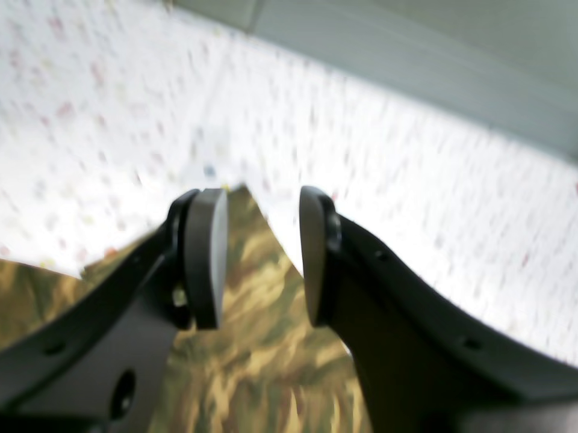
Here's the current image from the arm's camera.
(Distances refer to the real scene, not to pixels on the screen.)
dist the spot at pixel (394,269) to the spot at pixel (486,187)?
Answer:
approximately 50.0 centimeters
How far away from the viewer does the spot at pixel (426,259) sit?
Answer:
approximately 43.0 centimeters
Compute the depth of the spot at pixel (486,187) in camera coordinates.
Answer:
approximately 50.2 centimeters
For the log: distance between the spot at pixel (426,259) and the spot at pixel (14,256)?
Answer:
approximately 44.2 centimeters
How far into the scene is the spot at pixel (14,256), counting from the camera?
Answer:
approximately 26.3 centimeters
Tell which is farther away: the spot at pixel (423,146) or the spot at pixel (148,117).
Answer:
the spot at pixel (423,146)
